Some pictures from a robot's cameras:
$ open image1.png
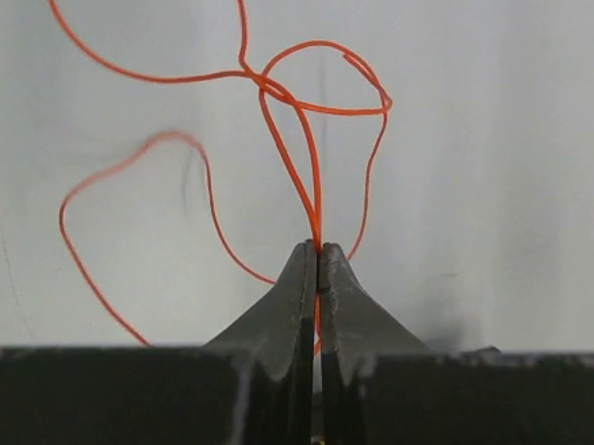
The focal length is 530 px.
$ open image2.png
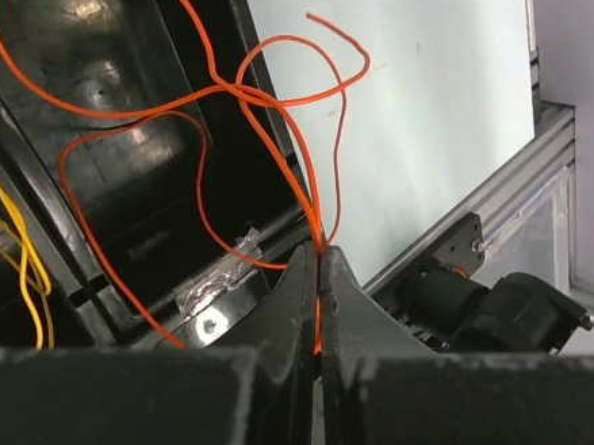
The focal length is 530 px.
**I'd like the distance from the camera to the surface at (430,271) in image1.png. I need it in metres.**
About 0.397 m.

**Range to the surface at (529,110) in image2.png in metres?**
About 0.569 m.

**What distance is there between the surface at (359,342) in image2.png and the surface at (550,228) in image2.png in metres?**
About 0.666 m.

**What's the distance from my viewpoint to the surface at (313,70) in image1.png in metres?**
About 0.341 m.

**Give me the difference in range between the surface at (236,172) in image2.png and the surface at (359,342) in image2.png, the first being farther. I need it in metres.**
About 0.251 m.

